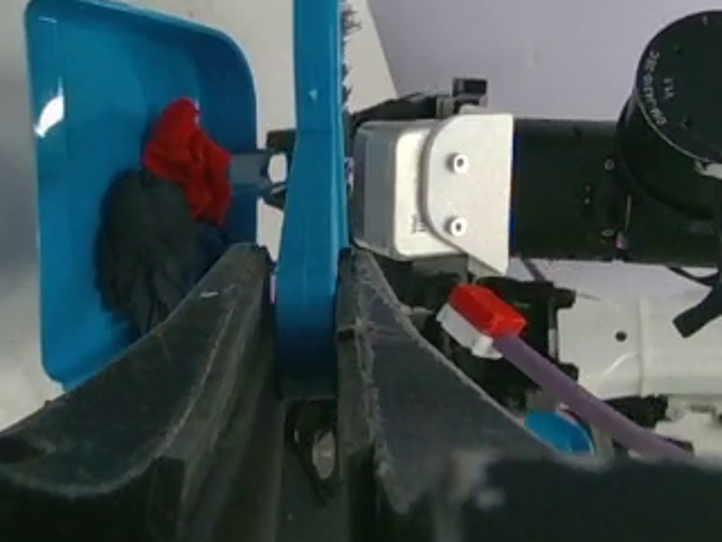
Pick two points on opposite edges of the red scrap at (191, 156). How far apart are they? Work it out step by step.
Real size ≈ 4.0 cm
Endpoints: (155, 122), (230, 193)
Size in pixels = sqrt((230 - 155)^2 + (193 - 122)^2) = 103 px
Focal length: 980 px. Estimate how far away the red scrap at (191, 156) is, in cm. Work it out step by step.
Distance = focal length * real size / size in pixels = 980 * 4.0 / 103 = 38.1 cm
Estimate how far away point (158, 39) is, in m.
0.364
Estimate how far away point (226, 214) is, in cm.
37.1
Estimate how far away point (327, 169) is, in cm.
16.5
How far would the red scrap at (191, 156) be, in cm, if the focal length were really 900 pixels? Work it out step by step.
Distance = focal length * real size / size in pixels = 900 * 4.0 / 103 = 35.0 cm
